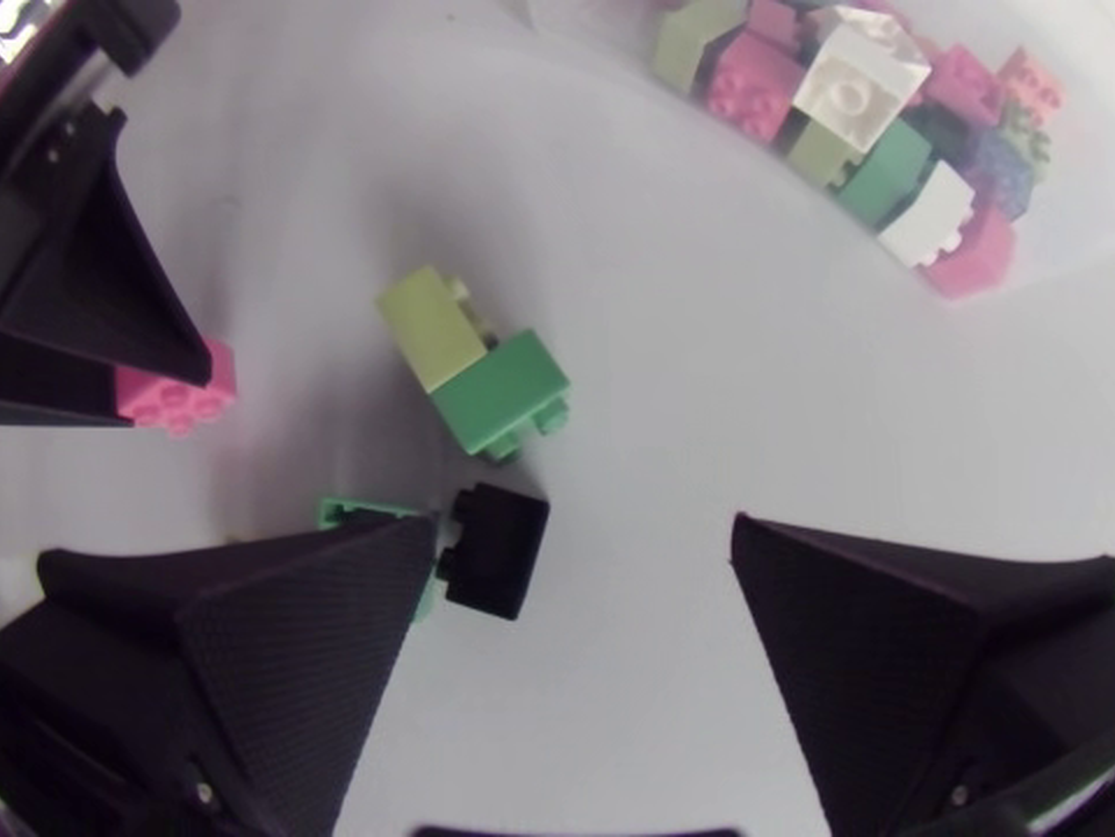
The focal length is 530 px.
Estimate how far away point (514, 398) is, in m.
0.13
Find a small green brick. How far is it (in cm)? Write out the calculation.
Pixel: (500, 398)
Edges: (454, 437), (559, 367)
Apparent span = sqrt((559 - 454)**2 + (437 - 367)**2) = 126 px
Real span ~ 3.2 cm
Depth = focal length * real span / apparent span = 530 * 3.2 / 126 = 13.5 cm
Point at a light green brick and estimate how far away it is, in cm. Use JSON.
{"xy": [695, 24], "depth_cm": 15.7}
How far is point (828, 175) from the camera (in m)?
0.17
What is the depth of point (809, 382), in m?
0.17
